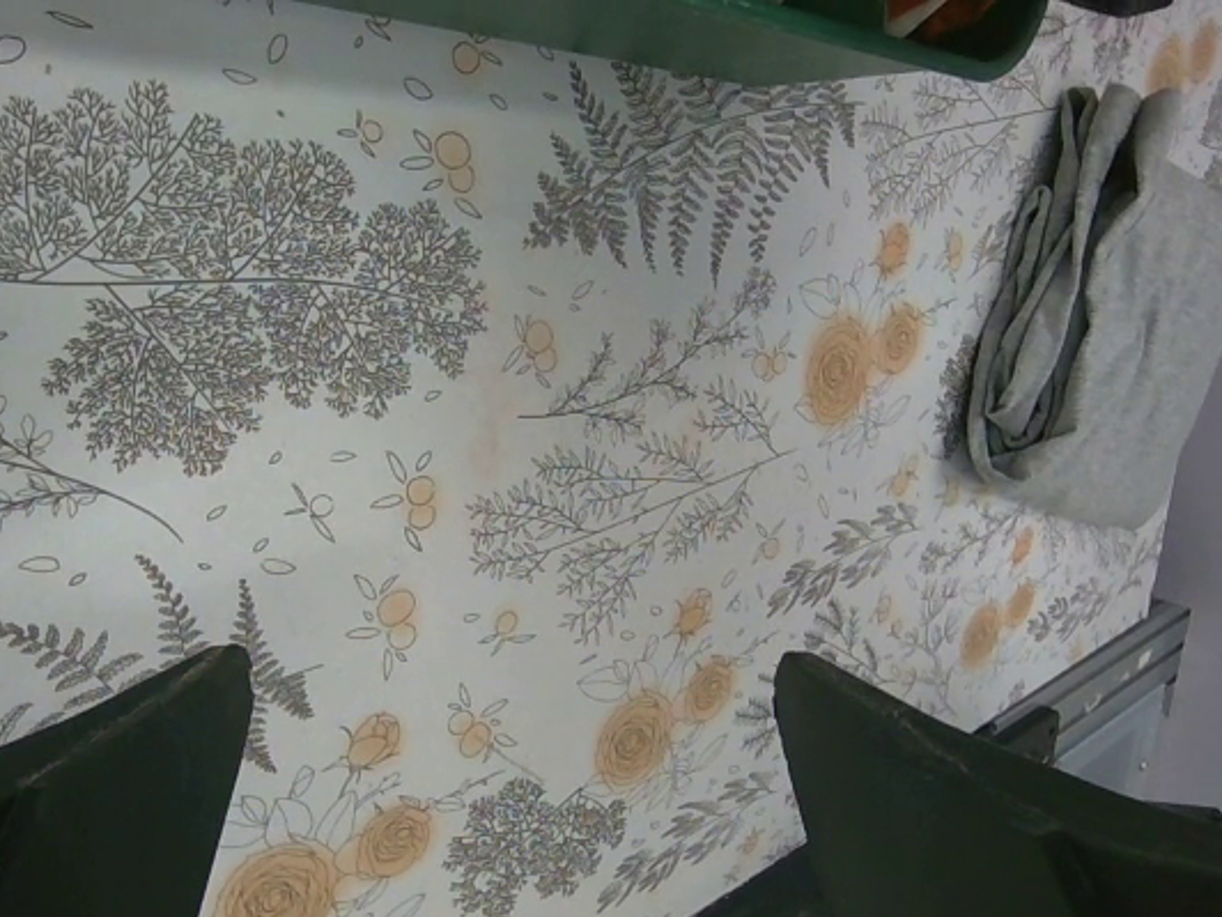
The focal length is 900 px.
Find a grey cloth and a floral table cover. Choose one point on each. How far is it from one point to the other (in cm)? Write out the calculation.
Grey cloth: at (1112, 316), depth ≈ 42.0 cm
Floral table cover: at (504, 384), depth ≈ 27.8 cm
Offset in the image plane ≈ 29.1 cm
Depth offset = 42.0 - 27.8 = 14.2 cm
Distance = sqrt(offset in the image plane^2 + depth offset^2) = sqrt(29.1^2 + 14.2^2) = 32.4 cm
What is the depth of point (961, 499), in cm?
45.2
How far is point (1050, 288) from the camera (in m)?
0.400
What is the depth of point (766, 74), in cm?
27.6
